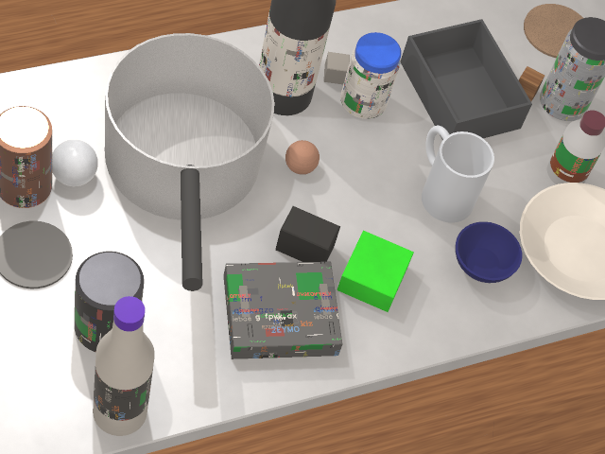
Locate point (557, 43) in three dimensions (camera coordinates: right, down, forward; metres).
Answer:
(0.352, -0.254, 1.962)

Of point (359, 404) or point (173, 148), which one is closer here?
point (173, 148)

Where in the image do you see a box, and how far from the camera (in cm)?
[374, 270], 168.0 cm

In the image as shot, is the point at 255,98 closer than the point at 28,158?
No

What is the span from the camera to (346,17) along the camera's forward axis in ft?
6.348

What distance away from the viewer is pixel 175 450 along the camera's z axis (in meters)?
2.363

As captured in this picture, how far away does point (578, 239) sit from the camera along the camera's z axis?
178.7 cm

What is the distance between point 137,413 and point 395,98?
588 mm

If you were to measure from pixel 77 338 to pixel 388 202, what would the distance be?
43.0 centimetres

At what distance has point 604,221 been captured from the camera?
5.925ft

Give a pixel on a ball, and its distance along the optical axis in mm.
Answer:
(74, 163), 1680 mm

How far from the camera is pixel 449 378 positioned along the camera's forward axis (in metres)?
2.513

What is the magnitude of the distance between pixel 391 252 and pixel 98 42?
127.8 centimetres

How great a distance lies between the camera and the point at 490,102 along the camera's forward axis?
74.32 inches

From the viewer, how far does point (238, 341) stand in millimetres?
1609

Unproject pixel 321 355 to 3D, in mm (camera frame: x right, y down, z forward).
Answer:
(22, 148, 1645)

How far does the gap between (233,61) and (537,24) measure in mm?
478

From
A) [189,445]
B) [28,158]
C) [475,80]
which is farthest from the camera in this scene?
[189,445]

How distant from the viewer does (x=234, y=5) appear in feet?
9.534
